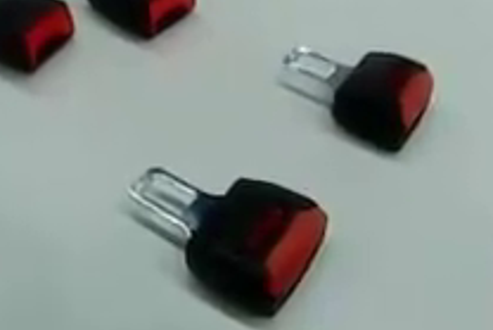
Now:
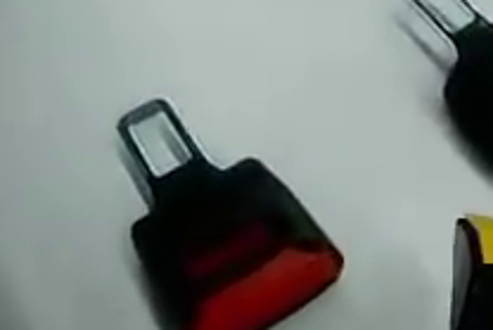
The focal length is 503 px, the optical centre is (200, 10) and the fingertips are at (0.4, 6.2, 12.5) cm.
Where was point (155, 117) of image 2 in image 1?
[157, 179]
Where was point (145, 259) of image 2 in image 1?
[195, 270]
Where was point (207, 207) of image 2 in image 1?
[232, 208]
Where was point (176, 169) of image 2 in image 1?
[193, 202]
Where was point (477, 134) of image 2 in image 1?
[365, 132]
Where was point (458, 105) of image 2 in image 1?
[345, 120]
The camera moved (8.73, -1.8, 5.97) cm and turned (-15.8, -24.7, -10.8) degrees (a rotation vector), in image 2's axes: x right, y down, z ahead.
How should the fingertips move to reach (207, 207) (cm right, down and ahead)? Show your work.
In image 1: (232, 208)
Lens distortion: large, but it mostly cancels out here
Without the rotation = (232, 208) rotated by (15.8, 24.7, 10.8) degrees = (431, 96)
Parallax in x = 431 - 207 = 224 px
Pixels from centre = 431 - 200 = 231 px
Depth = (focal length · move right - pixels from centre · move ahead) / parallax = (503 · 8.73 - 231 · 5.97) / 224 = (4391.19 - 1379.07) / 224 = 3012.12 / 224 = 13.4 cm
Right of the camera ≈ 0.2 cm
Down from the camera ≈ 5.6 cm
Offset = (right, down, depth) - fingertips = (0.2, 5.6, 13.4) - (0.4, 6.2, 12.5) = (-0.2, -0.6, 0.9) cm
If I closed now, would that point be between the fingertips? maybe
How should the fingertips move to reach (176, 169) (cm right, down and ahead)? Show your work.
In image 1: (193, 202)
Lens distortion: large, but it mostly cancels out here
Without the rotation = (193, 202) rotated by (15.8, 24.7, 10.8) degrees = (391, 78)
Parallax in x = 391 - 176 = 215 px
Pixels from centre = 391 - 200 = 191 px
Depth = (focal length · move right - pixels from centre · move ahead) / parallax = (503 · 8.73 - 191 · 5.97) / 215 = (4391.19 - 1140.27) / 215 = 3250.92 / 215 = 15.1 cm
Right of the camera ≈ -0.7 cm
Down from the camera ≈ 5.0 cm
Offset = (right, down, depth) - fingertips = (-0.7, 5.0, 15.1) - (0.4, 6.2, 12.5) = (-1.1, -1.2, 2.6) cm
If I closed now, would that point be between the fingertips? no
